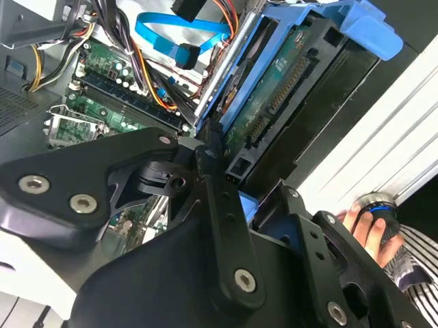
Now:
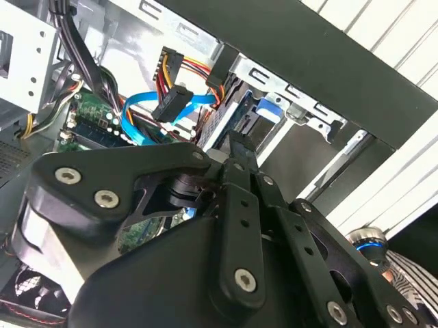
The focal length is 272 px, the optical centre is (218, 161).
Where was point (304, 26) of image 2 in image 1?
out of view
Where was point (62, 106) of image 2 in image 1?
[71, 57]
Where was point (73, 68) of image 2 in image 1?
[85, 6]
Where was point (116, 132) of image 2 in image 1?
[125, 84]
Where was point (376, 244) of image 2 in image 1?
[386, 208]
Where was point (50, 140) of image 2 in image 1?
[58, 96]
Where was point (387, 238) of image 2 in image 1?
[397, 203]
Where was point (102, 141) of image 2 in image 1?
[112, 92]
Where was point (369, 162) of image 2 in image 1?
[391, 72]
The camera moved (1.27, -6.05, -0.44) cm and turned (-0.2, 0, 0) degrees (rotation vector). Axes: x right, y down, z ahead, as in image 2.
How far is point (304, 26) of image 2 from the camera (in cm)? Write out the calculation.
In image 1: out of view, so can't triangulate
Depth ≈ 14.1 cm
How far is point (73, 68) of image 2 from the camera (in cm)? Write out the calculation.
In image 1: (85, 6)
Lens distortion: small
Corrected for the turn = (85, 6) rotated by (0.2, 0, 0) degrees = (85, 5)
Shift in y = 5 - 68 = -63 px
Pixels from centre = 5 - 161 = -156 px
Depth = (focal length * move down - pixels from centre * move ahead) / shift = (272 * (-6.05) - (-156) * (-0.44)) / (-63) = (-1645.6 - 68.64) / (-63) = -1714.24 / (-63) = 27.2 cm
